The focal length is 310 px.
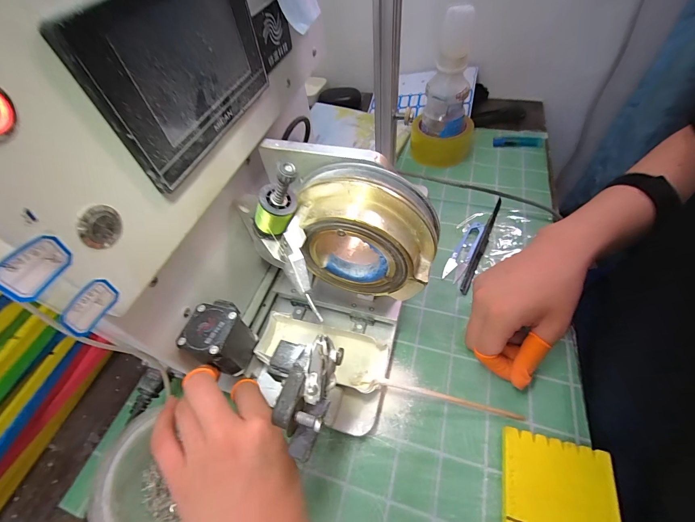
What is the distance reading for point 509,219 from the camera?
1.468 ft

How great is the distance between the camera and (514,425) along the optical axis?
0.967 ft

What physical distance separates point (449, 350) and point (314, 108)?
0.524m

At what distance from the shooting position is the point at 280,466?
8.54 inches

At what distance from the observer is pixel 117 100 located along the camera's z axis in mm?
146

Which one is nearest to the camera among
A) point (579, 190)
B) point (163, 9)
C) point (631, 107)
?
point (163, 9)

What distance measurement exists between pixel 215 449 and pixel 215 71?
0.250 metres

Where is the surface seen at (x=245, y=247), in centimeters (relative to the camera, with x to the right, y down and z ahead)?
(-11.5, -1.5, 35.5)

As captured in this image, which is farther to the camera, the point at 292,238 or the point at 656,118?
the point at 656,118

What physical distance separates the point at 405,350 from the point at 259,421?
0.177 meters

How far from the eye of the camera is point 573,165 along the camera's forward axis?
672mm

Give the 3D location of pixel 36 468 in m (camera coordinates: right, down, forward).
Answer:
(-0.307, 0.205, 0.309)

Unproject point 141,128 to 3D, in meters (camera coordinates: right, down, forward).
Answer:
(-0.106, -0.068, 0.161)

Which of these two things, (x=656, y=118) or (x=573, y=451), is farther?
(x=656, y=118)

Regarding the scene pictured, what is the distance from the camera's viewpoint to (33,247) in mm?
132

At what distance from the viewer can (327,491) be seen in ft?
0.910

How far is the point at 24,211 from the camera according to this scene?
127mm

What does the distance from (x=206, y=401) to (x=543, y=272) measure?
1.001 feet

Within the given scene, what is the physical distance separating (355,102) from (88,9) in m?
0.585

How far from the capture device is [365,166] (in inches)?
8.52

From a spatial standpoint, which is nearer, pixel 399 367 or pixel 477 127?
pixel 399 367

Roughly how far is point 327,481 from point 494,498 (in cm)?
14.4

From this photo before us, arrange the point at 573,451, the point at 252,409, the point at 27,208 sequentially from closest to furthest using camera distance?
the point at 27,208 < the point at 252,409 < the point at 573,451
